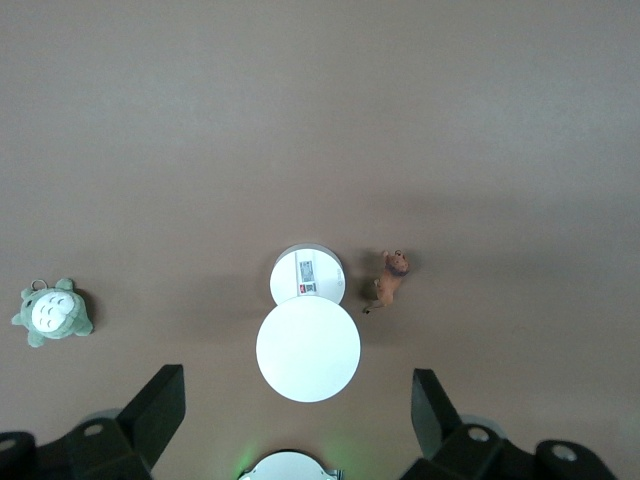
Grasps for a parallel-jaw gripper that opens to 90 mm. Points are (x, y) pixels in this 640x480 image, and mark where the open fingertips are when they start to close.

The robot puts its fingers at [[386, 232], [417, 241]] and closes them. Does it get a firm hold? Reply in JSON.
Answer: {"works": false, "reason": "misses"}

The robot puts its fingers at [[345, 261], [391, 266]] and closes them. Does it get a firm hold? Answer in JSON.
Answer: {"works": false, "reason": "finger_hits_object"}

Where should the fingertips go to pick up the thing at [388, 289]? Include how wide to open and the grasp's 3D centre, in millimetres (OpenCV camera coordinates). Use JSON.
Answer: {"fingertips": [[374, 271], [404, 280]], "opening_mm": 51, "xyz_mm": [105, 50, 616]}

